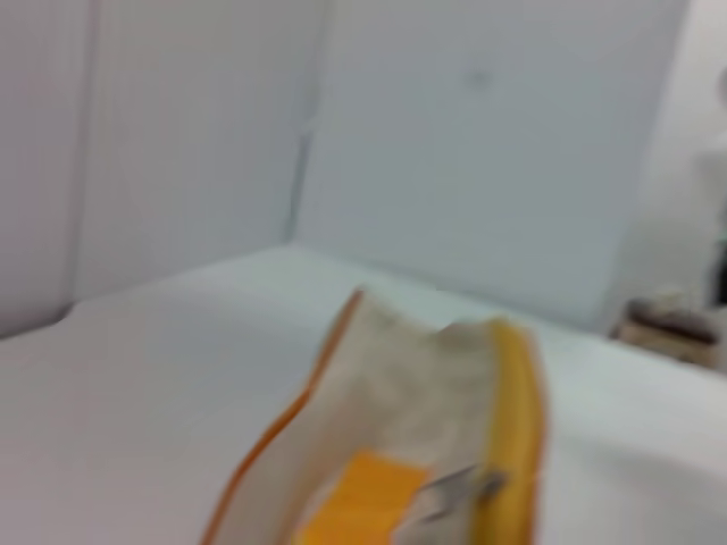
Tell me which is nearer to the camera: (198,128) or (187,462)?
(187,462)

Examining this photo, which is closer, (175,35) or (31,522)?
(31,522)

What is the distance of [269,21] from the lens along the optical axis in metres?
0.748

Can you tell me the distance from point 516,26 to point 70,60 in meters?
0.504

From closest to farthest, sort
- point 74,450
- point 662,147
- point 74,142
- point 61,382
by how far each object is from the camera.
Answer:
1. point 74,450
2. point 61,382
3. point 74,142
4. point 662,147

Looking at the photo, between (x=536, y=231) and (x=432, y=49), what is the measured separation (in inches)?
9.90

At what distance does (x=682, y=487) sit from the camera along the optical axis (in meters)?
0.484

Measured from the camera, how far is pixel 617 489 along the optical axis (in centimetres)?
46.0

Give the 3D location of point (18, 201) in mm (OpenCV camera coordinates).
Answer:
(-239, -53, 496)

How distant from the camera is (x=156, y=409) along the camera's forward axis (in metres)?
0.438

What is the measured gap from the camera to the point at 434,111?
2.773ft

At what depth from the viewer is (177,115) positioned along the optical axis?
64.2 centimetres

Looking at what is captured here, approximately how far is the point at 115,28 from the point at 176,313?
23.5cm

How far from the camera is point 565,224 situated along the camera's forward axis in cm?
81.7

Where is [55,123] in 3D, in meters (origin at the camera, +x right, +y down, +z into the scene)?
(-0.219, -0.111, 0.509)

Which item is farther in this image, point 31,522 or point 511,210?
point 511,210

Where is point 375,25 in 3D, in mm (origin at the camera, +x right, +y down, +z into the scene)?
(24, -307, 852)

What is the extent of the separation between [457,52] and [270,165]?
259 mm

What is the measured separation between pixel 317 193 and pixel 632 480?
55.5 centimetres

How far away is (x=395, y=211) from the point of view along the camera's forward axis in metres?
0.880

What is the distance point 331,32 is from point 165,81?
1.049 feet

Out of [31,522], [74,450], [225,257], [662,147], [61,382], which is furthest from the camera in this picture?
[662,147]

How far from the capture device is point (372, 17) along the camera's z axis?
0.851 meters
